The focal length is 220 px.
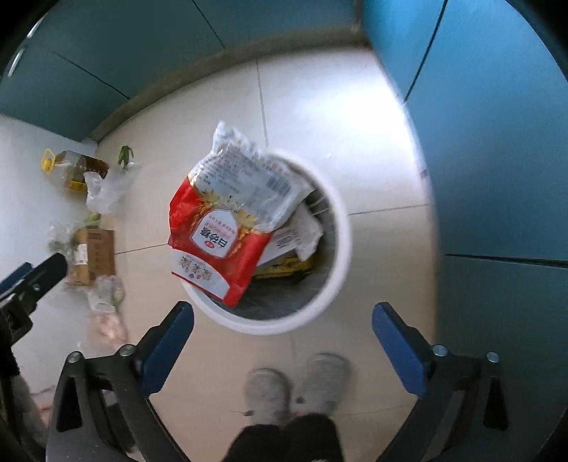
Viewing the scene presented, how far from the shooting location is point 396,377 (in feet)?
1.342

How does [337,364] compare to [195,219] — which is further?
[337,364]

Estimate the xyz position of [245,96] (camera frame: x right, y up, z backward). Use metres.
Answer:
(-0.107, 0.405, -0.522)

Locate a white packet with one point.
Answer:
(305, 231)

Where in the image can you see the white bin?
[337,263]

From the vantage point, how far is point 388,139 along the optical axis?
435 mm

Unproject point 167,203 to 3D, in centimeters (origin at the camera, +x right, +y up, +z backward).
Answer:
(-33.5, 10.1, -56.6)

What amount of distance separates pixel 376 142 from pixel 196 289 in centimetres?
47.4

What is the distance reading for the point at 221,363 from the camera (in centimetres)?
51.3

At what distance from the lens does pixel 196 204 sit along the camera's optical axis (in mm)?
247

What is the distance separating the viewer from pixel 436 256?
0.402m

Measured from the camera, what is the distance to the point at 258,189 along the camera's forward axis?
0.833 ft

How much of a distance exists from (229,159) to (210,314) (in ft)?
0.644

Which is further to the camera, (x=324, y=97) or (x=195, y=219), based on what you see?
(x=324, y=97)

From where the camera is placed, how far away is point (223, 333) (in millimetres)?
513

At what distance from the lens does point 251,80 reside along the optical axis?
520mm

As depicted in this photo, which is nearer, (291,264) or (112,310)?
(291,264)

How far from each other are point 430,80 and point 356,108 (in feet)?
0.766

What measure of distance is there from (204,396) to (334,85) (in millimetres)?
985
